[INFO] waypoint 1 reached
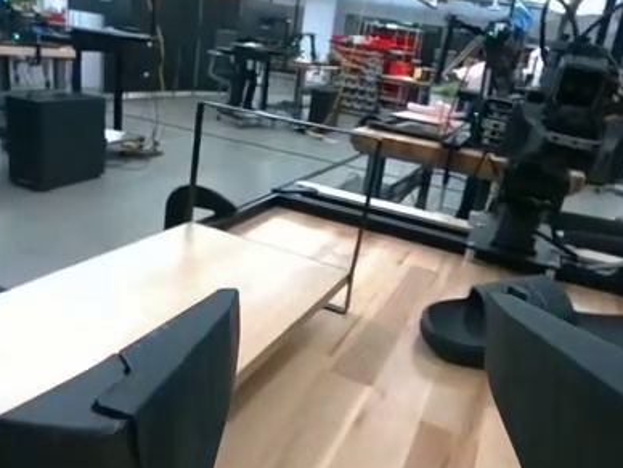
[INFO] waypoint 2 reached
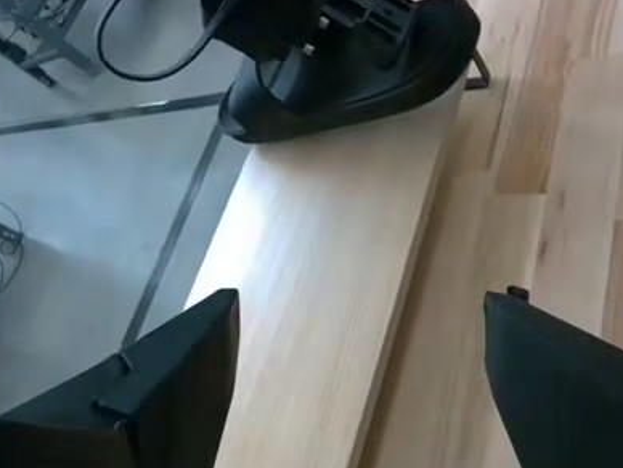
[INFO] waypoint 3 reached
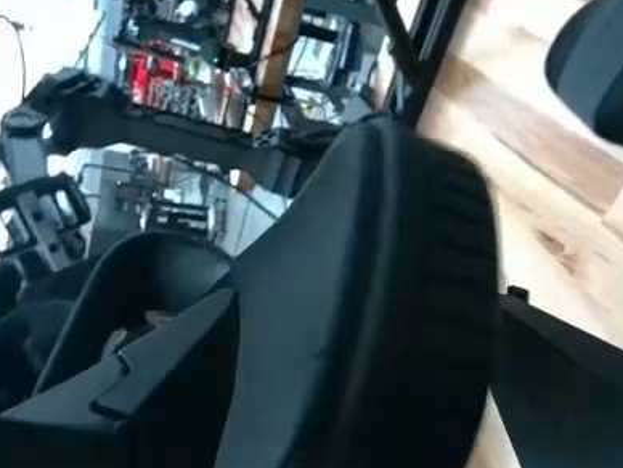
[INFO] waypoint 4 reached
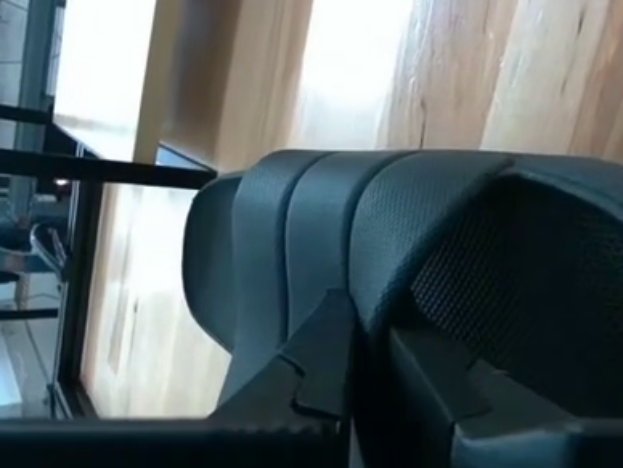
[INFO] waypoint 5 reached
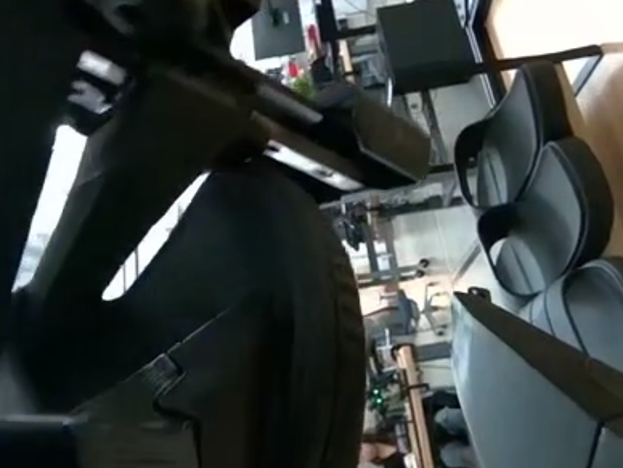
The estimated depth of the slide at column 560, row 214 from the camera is 0.4 meters.
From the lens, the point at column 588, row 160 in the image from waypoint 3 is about 0.4 meters away.
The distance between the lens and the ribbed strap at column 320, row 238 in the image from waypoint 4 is 0.1 meters.
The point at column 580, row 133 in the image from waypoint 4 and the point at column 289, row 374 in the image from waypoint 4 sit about 0.1 meters from each other.
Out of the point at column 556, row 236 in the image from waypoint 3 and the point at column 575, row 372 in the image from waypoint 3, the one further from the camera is the point at column 556, row 236 in the image from waypoint 3.
